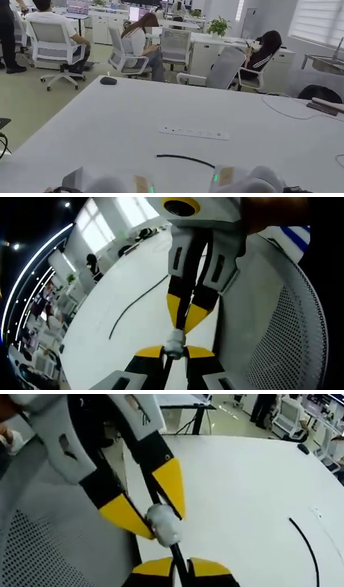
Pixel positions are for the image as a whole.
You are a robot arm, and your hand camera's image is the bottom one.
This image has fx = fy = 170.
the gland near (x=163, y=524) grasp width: 1.9 centimetres
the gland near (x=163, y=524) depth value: 10.8 centimetres
